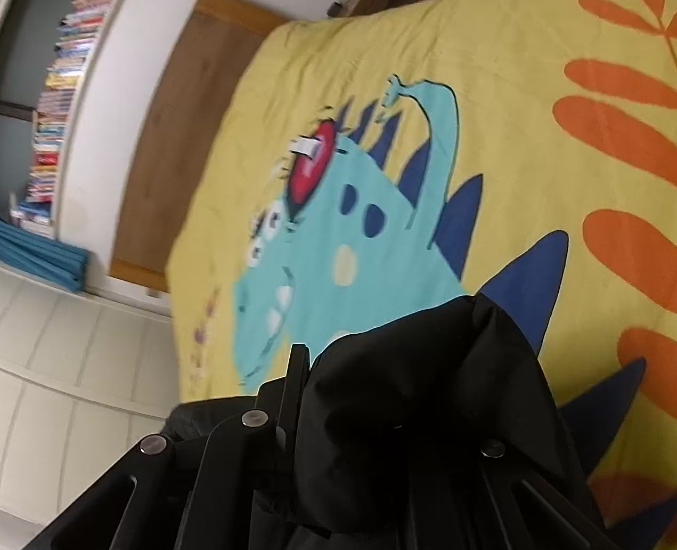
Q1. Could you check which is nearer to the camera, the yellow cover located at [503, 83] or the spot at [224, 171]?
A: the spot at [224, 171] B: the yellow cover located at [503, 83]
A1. B

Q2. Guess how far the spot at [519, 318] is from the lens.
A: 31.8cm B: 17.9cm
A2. B

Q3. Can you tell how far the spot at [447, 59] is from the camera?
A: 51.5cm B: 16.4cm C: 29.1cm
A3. C

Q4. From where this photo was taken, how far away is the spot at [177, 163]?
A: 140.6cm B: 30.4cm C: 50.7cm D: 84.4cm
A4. A

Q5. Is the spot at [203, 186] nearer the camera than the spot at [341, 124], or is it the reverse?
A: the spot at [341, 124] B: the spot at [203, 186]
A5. A

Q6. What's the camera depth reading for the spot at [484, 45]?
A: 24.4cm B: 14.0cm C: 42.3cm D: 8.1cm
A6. A

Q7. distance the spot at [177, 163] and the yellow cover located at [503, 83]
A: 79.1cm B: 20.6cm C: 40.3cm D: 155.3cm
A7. D

